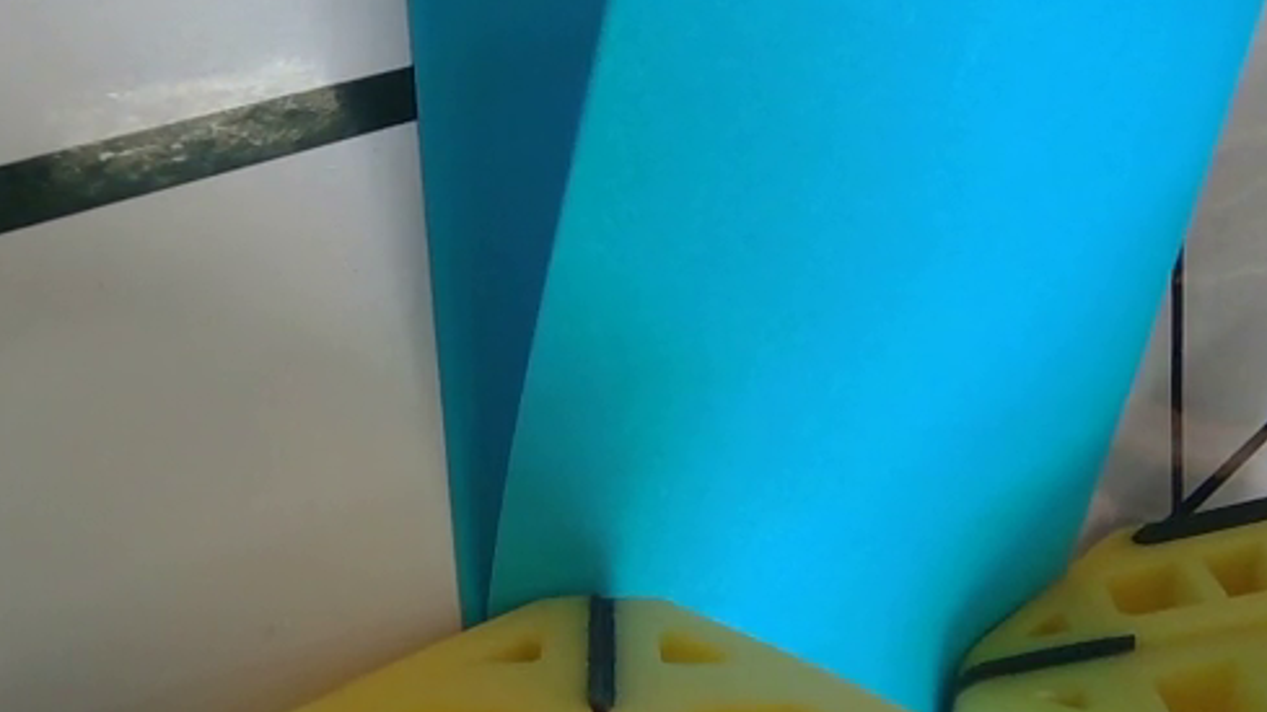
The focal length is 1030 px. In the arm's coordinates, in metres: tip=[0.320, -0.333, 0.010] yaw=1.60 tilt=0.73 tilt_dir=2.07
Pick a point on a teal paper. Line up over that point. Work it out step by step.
Teal paper: pixel (812, 361)
Where the gripper would land: (584, 637)
Offset right in the image: about 0.025 m
Offset up in the image: about 0.024 m
Image right, in the arm's axes = (cos(yaw), sin(yaw)) = (cos(1.60), sin(1.60)) = (-0.029, 1.000)
Image up, in the arm's axes = (-sin(yaw), cos(yaw)) = (-1.000, -0.029)
Move = offset right * image right + offset up * image up = 0.025 * (-0.029, 1.000) + 0.024 * (-1.000, -0.029) = (-0.025, 0.024) m
Target = tip + move = (0.320, -0.333) + (-0.025, 0.024) = (0.295, -0.309) m
Distance to move = sqrt((-0.025)^2 + 0.024^2) = 0.035 m
Lined up to begin with (within 0.02 m)? 0.035 >= 0.02, so no
